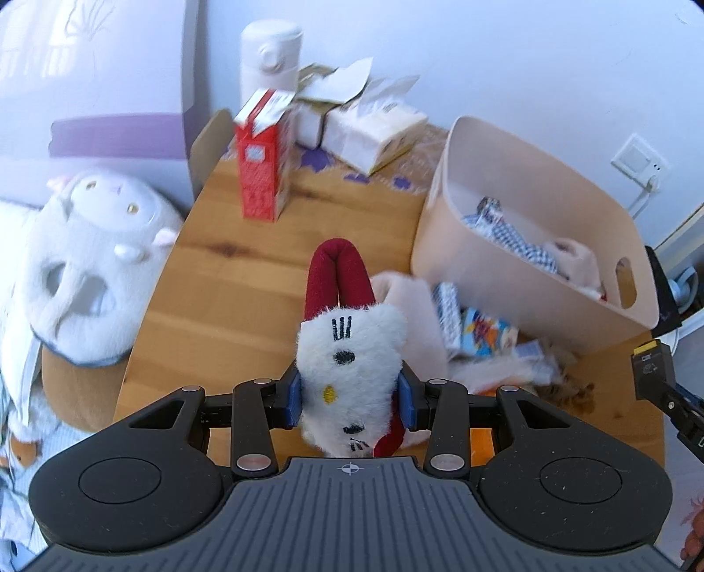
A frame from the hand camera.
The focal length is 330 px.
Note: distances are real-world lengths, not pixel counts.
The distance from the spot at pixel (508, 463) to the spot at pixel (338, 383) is 7.2 cm.
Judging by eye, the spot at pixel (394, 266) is 31.3 cm from the camera.
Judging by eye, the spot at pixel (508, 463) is 5.7 cm from the camera.
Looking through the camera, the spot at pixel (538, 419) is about 7.8 cm away.
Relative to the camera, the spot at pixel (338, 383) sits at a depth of 11.8 cm.
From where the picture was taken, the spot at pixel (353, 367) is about 11.7 cm away.
